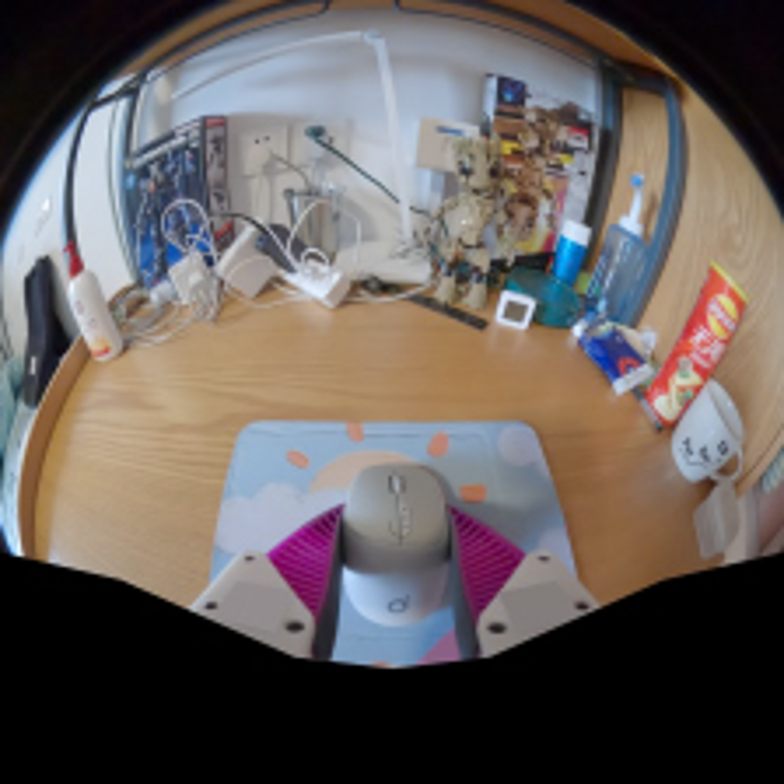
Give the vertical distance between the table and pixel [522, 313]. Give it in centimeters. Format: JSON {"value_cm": 2.1}
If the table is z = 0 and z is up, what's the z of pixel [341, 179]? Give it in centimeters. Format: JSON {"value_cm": 14.0}
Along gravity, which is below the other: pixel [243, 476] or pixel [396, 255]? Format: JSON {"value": "pixel [243, 476]"}
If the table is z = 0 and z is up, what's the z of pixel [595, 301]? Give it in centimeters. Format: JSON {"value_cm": 2.8}
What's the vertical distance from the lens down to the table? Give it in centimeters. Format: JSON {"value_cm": 20.8}
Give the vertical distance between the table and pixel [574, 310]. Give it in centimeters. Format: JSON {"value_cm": 2.9}
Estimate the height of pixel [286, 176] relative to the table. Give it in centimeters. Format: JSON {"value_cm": 15.4}
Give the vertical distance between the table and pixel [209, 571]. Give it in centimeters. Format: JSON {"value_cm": 0.0}
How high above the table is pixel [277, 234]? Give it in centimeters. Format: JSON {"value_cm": 9.6}
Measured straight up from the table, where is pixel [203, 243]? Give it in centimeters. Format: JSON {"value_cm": 7.5}
